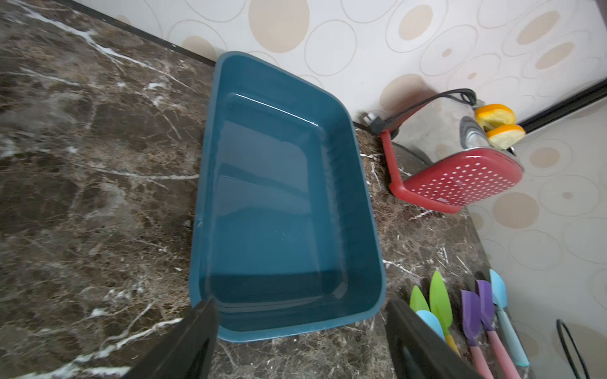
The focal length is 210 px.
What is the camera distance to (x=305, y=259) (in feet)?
1.05

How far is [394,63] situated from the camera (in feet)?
1.51

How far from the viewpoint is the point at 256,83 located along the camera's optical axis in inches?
14.30

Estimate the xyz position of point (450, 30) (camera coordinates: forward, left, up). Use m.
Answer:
(0.413, -0.292, 0.290)

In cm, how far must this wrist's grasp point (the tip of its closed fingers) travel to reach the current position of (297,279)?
21.7

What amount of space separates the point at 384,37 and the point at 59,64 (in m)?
0.50

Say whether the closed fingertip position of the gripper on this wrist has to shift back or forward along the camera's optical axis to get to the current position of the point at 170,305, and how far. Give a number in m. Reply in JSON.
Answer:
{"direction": "forward", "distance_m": 0.128}

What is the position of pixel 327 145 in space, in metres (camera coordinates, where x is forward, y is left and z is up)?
(0.431, -0.053, 0.084)

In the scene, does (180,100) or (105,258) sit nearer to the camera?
(105,258)

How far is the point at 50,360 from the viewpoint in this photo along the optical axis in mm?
172

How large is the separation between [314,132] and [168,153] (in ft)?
0.86

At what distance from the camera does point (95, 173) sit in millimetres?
233

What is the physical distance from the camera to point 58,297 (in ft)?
0.61

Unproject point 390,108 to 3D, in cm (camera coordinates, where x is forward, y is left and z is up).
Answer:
(57.3, -24.3, 20.4)

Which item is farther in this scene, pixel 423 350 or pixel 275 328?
pixel 275 328

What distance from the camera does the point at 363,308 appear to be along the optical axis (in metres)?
0.27

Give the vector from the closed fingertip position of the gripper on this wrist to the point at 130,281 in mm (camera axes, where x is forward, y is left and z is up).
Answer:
(119, 172, -37)

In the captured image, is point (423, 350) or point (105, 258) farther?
point (105, 258)

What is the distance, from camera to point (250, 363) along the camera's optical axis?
23.9 cm

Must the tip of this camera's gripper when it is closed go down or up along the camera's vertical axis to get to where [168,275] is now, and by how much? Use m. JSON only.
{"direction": "down", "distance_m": 0.038}

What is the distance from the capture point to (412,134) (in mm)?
477

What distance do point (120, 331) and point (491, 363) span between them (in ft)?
2.23

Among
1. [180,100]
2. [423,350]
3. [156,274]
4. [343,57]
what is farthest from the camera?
[343,57]

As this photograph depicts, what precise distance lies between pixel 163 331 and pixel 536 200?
0.93 m

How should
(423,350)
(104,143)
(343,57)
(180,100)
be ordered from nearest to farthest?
(423,350)
(104,143)
(180,100)
(343,57)

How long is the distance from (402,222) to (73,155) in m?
0.56

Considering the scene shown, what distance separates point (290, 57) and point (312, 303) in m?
0.42
